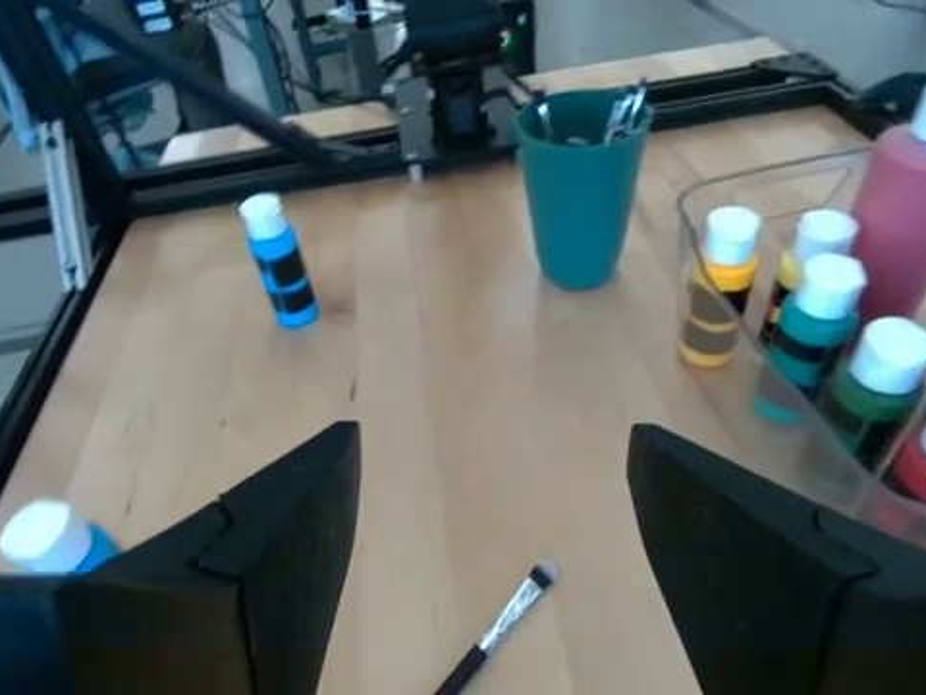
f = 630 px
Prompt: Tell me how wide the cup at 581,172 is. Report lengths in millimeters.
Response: Approx. 69 mm.

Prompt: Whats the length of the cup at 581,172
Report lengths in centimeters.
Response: Approx. 13.6 cm.

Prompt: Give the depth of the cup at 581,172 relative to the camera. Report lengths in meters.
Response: Approx. 0.391 m.

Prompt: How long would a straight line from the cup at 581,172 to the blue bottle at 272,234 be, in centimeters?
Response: Approx. 20.6 cm.

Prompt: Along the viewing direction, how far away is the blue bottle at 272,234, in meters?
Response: Approx. 0.424 m.

